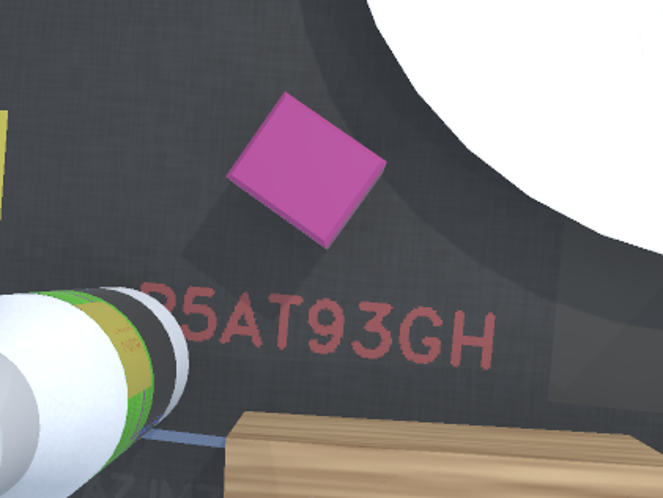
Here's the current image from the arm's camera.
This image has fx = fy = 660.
**Question:** Length of the straight line joining the bottle at (x=7, y=405) and the spot at pixel (x=635, y=486)? Round it.
**Answer:** ~5 inches

**Question:** By how much does the camera's distance to the spot at pixel (x=402, y=246) exceed its distance to the bottle at (x=7, y=405)? Round it.
**Answer:** ~4 inches

**Question:** What's the distance to the spot at pixel (x=635, y=486) from the camera position? Round it.
**Answer:** ~6 inches

**Question:** depth of the spot at pixel (x=427, y=65)
Round it.
**Answer:** ~7 inches

**Question:** So how far away from us is the spot at pixel (x=177, y=109) in this picture? Round it.
**Answer:** ~8 inches

**Question:** What's the distance from my viewpoint to the spot at pixel (x=62, y=30)? Round it.
**Answer:** ~8 inches

**Question:** Distance of the spot at pixel (x=610, y=79) from the lens? Round it.
**Answer:** ~7 inches

